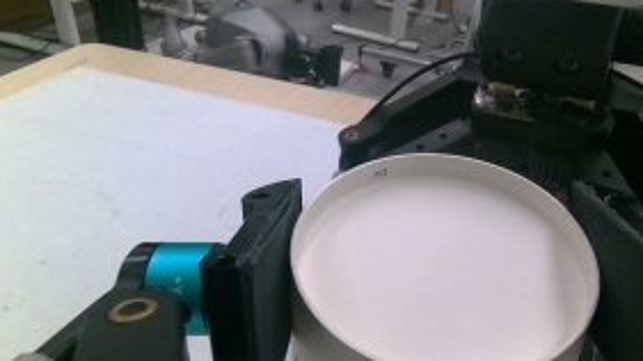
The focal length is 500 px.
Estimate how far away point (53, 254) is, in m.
0.31
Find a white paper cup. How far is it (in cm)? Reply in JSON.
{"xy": [445, 266], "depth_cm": 8.6}
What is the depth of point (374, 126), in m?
0.18
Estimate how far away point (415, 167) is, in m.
0.10
